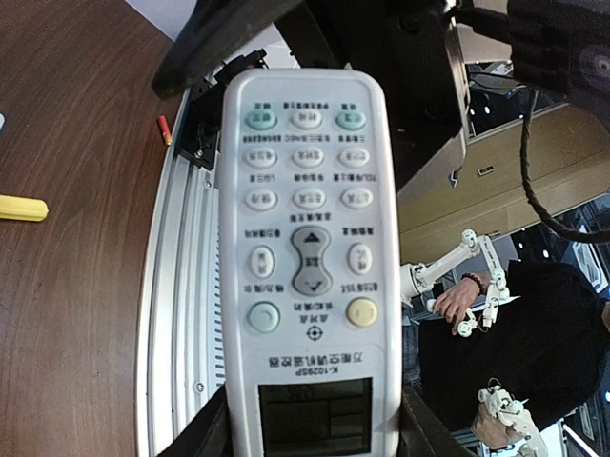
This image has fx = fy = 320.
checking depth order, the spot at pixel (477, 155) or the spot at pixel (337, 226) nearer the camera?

the spot at pixel (337, 226)

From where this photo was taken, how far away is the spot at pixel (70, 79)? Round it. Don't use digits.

twenty-seven centimetres

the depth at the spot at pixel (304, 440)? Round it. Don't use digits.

seven centimetres

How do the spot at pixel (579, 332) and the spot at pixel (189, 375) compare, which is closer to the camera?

the spot at pixel (189, 375)

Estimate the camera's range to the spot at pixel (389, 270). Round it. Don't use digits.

eight centimetres

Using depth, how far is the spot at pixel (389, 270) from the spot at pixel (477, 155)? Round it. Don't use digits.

two hundred ninety-two centimetres

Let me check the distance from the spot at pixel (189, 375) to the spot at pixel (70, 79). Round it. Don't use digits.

thirty-seven centimetres

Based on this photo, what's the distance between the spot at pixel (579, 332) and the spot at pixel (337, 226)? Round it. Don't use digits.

one hundred centimetres

